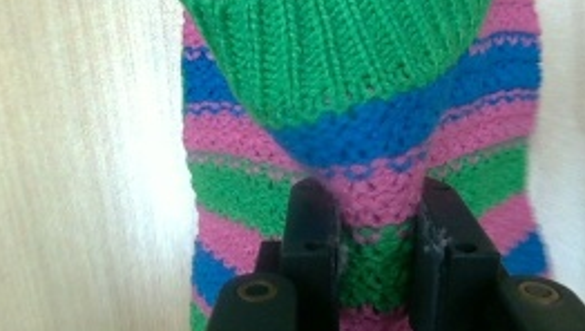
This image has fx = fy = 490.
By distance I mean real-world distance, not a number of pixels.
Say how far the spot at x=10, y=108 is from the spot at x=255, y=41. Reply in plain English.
approx 0.131 m
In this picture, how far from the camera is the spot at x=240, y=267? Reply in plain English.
The camera is 0.120 m from the spot at x=240, y=267.
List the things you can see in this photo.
A striped knitted item in pink, blue and green, two black gripper fingers, and a pale surface.
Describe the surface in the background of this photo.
It is a pale, light wood-like surface with a faint grain and a bright glare on it.
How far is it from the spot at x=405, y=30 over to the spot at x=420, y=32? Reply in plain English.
Roughly 0.006 m in a straight line.
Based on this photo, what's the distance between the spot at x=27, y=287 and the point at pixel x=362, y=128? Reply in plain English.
The distance is about 0.164 m.
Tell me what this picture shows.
A black two-fingered gripper is at a knitted item with pink, blue and green stripes and a ribbed green section, over a pale surface.
